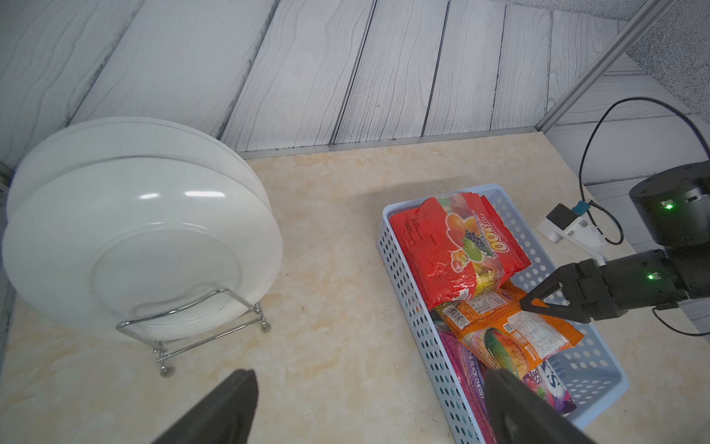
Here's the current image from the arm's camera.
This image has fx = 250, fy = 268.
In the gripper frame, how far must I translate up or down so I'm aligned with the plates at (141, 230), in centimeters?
0.5 cm up

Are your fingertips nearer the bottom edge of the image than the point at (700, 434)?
no

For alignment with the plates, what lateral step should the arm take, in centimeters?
17.1 cm left

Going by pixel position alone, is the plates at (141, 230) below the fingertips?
no

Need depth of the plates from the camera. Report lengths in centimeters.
19.1 cm

